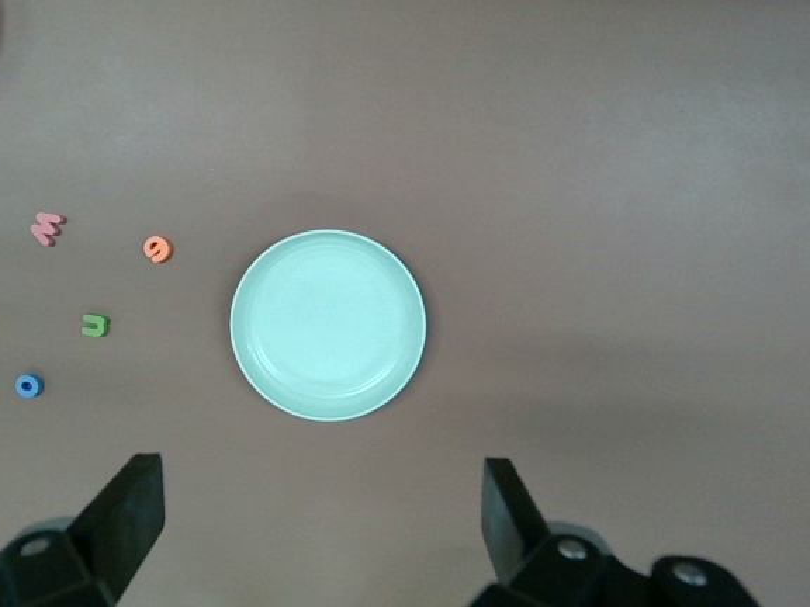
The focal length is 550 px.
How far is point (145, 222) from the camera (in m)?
0.566
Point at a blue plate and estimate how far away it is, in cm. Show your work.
Pixel: (326, 325)
Edge pixels: (231, 325), (425, 325)
Size in pixels = 425 - 231 = 194 px
Actual size ≈ 19.7 cm
Distance from the camera = focal length × actual size / size in pixels = 550 × 19.7 / 194 = 55.9 cm
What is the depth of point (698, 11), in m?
0.528
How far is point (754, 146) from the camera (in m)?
0.542
